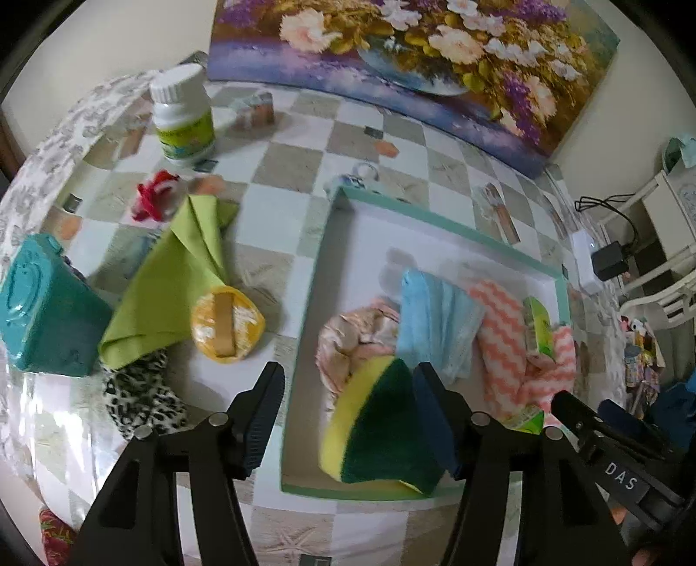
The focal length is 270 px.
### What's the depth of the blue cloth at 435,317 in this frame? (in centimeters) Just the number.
18

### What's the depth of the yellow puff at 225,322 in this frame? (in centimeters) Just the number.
16

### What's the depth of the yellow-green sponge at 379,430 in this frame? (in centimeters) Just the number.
13

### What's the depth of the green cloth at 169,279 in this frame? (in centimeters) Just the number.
17

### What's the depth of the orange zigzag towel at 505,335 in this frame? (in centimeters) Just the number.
20

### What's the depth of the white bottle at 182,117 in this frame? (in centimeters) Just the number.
16

